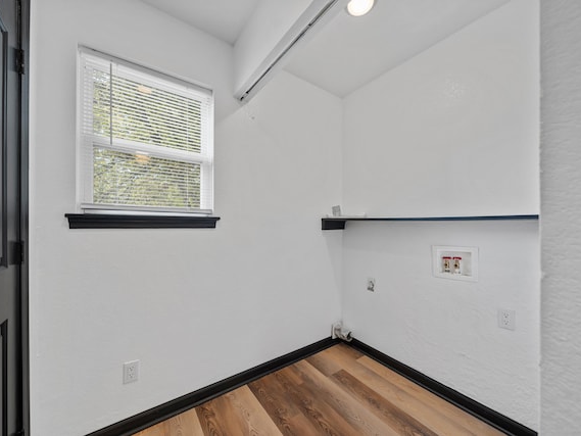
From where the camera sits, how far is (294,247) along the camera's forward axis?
2.17 metres

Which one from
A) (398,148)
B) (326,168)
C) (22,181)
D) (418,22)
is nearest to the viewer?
(22,181)

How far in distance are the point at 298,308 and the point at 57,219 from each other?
5.62 feet

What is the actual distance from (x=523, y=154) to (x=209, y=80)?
78.7 inches

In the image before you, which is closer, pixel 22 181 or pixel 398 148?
pixel 22 181

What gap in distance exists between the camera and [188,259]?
1.66 meters

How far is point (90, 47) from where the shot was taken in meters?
1.38

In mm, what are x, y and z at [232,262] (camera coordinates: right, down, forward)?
(-419, 325, 1842)

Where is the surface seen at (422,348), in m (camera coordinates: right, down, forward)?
(0.98, 0.97, 1.83)

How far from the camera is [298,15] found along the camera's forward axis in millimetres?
1135

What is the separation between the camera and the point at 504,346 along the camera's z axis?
1.43 meters

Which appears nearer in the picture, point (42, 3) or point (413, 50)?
point (42, 3)

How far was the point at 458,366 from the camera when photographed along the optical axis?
1.63 metres

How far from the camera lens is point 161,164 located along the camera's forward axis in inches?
63.7

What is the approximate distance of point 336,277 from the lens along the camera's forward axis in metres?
2.46

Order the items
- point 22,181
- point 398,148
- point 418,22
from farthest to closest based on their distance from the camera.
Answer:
point 398,148
point 418,22
point 22,181

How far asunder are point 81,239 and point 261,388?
1.49m

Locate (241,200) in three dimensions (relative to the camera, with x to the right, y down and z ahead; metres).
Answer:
(-0.36, -0.13, 1.89)

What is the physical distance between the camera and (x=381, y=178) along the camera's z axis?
2.16 meters

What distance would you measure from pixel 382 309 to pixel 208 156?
1848 millimetres

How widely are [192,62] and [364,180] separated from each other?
1.61 meters

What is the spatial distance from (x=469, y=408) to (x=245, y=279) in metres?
1.68
